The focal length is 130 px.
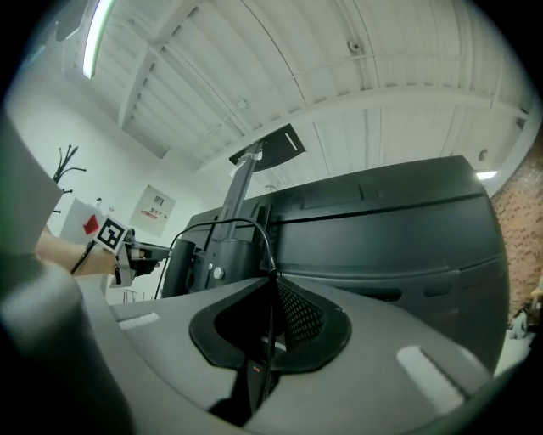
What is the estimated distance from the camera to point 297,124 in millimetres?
1068

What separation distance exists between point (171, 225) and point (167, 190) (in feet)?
1.672

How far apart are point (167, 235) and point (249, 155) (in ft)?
6.208

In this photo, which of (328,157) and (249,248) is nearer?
(249,248)

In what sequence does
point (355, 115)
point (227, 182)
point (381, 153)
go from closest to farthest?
point (355, 115) < point (381, 153) < point (227, 182)

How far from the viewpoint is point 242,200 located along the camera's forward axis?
258 mm

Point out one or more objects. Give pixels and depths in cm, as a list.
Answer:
- column [242,191]: 26.5 cm

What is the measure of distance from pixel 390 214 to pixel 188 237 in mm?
733

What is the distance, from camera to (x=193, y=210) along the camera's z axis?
1.888m

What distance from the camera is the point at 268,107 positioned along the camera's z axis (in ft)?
3.548

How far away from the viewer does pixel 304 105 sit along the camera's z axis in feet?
3.333

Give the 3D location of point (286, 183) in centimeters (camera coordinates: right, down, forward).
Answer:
(24.4, -56.5, 219.2)

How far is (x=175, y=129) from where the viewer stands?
1.325m

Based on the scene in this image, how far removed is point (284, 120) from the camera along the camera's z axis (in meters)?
1.104

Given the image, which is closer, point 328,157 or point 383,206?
point 383,206

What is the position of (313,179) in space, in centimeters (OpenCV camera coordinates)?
(66.8, -59.2, 197.8)

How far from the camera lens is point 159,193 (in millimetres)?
1416

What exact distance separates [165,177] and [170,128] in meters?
0.719
